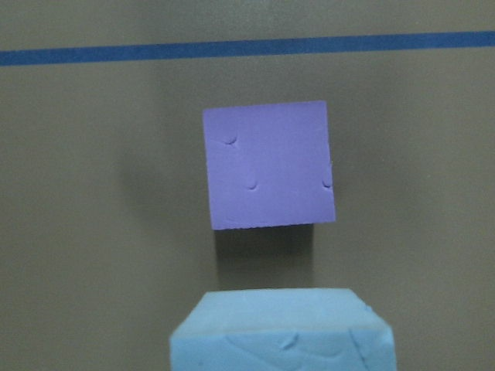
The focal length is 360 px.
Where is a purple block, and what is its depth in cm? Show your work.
Pixel: (268, 165)
Edge pixels: (206, 170), (330, 161)
Size in pixels = √((330 - 206)² + (170 - 161)²) = 124 px
Actual size ≈ 6.1 cm
Distance = focal length · actual size / size in pixels = 360 · 6.1 / 124 = 17.7 cm
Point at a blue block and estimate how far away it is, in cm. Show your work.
Pixel: (281, 331)
Edge pixels: (175, 329), (391, 329)
Size in pixels = 391 - 175 = 216 px
Actual size ≈ 7.1 cm
Distance = focal length · actual size / size in pixels = 360 · 7.1 / 216 = 11.8 cm
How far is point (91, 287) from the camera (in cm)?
23.9
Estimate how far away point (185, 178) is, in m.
0.236
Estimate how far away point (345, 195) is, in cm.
23.5
